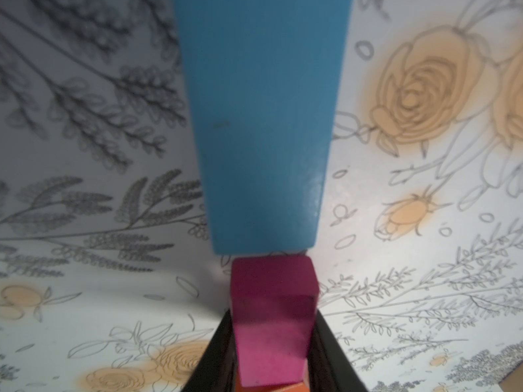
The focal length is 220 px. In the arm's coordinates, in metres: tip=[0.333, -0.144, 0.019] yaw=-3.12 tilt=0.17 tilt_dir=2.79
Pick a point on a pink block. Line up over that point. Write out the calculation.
Pink block: at (264, 351)
Spot straight below the gripper: (269, 318)
Offset right in the image: about -0.004 m
Offset up in the image: about 0.002 m
Image right, in the arm's axes = (cos(yaw), sin(yaw)) = (cos(-3.12), sin(-3.12)) = (-1.000, -0.022)
Image up, in the arm's axes = (-sin(yaw), cos(yaw)) = (0.022, -1.000)
Move = offset right * image right + offset up * image up = -0.004 * (-1.000, -0.022) + 0.002 * (0.022, -1.000) = (0.004, -0.002) m
Goal = tip + move = (0.333, -0.144) + (0.004, -0.002) = (0.337, -0.146) m
Distance to move = sqrt(0.004^2 + (-0.002)^2) = 0.004 m
Lined up before the move (within 0.02 m)? 0.004 < 0.02, so yes
